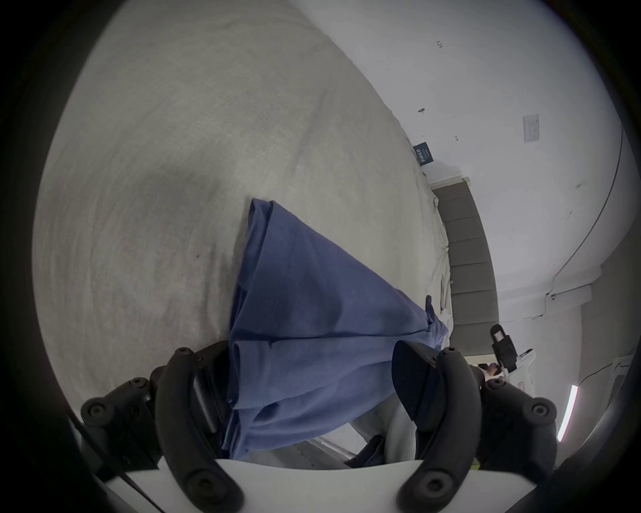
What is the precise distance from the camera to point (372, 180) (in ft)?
0.896

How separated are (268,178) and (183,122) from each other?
72 mm

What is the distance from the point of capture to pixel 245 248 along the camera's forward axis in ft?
0.334

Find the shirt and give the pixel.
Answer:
(312, 313)

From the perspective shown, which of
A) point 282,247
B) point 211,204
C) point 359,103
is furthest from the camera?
point 359,103

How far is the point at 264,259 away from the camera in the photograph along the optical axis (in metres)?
0.108

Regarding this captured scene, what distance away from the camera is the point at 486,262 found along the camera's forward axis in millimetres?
770

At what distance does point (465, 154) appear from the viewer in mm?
930

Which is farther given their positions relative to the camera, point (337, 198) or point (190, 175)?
point (337, 198)

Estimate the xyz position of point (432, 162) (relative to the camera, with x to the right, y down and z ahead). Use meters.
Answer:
(0.780, -0.669, 1.076)

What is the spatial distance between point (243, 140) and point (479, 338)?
1111 millimetres

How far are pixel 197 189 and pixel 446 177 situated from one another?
5.193 feet

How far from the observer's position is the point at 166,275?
6.9cm

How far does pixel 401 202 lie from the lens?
15.47 inches

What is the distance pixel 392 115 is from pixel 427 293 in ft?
2.938

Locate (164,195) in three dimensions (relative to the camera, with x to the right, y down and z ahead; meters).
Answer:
(-0.078, -0.031, 0.070)

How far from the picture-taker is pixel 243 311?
0.094 metres

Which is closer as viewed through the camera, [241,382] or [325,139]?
[241,382]
